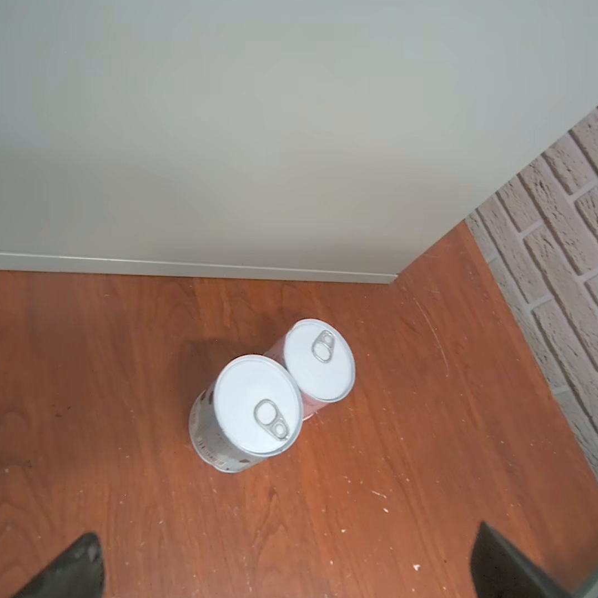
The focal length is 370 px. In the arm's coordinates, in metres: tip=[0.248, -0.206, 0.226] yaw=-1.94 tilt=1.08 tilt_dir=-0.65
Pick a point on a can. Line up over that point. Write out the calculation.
Can: pixel (245, 421)
Where the gripper would land: (139, 571)
Gap right in the picture ~ 0.049 m
Gap up in the picture ~ 0.087 m
Picture right, in the arm's axes = (cos(yaw), sin(yaw)) = (cos(-1.94), sin(-1.94)) = (-0.361, -0.933)
Picture up, in the arm's axes = (-sin(yaw), cos(yaw)) = (0.933, -0.361)
Move = gap right * picture right + gap up * picture up = 0.049 * (-0.361, -0.933) + 0.087 * (0.933, -0.361) = (0.063, -0.077) m
Goal = tip + move = (0.248, -0.206) + (0.063, -0.077) = (0.311, -0.283) m
Distance to move = sqrt(0.063**2 + (-0.077)**2) = 0.099 m
Lined up to begin with (within 0.02 m)? 0.099 >= 0.02, so no
